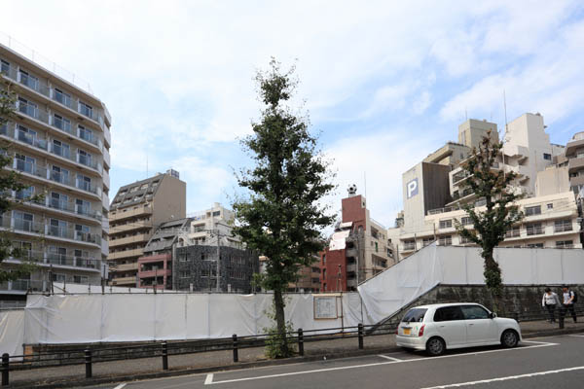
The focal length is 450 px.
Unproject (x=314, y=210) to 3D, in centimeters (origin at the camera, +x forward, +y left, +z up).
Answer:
(1534, -79, -55)

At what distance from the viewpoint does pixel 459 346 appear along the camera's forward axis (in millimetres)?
13180

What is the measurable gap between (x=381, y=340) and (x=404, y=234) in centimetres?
5499

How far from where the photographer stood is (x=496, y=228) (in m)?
18.8

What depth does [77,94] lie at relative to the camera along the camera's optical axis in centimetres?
4738

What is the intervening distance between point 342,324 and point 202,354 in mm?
6249

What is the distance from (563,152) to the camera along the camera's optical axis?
6731cm

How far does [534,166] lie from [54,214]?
63195 mm

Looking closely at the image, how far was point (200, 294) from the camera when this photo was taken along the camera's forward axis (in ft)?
58.2

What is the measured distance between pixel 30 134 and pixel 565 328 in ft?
144

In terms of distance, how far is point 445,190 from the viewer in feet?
250

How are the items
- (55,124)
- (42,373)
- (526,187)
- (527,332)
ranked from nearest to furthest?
(42,373) < (527,332) < (55,124) < (526,187)

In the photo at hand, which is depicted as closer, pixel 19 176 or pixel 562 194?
pixel 19 176

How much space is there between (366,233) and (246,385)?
67.6 metres

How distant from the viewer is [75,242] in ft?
145

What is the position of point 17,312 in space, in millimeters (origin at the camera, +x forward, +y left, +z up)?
(15930, 9834, -4229)

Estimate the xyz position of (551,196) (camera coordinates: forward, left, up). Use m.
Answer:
(55.34, -32.23, -0.30)

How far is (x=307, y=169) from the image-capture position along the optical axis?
15.6 m

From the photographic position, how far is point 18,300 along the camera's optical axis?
122ft

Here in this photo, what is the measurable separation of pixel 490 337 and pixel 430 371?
13.5 ft

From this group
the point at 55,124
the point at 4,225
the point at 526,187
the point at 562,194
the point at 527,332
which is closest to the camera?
the point at 527,332

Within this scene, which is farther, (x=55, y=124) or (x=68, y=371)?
(x=55, y=124)

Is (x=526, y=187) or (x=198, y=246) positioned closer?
(x=526, y=187)
